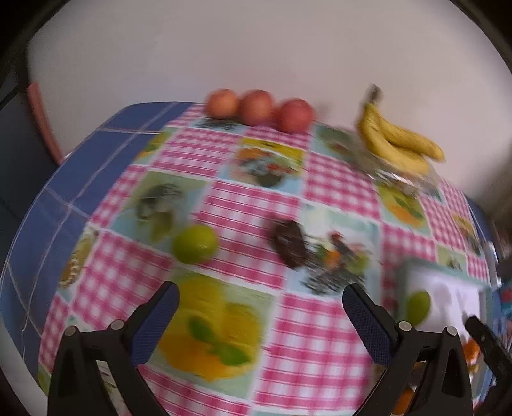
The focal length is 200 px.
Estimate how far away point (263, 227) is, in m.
0.230
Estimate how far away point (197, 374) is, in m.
0.139
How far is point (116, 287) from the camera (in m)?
0.173
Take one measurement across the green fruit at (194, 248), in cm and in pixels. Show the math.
Physical size ≈ 3.7 cm
Opposite edges: (191, 225), (197, 262)
Size in pixels = √((197 - 191)² + (262 - 225)²) = 37 px
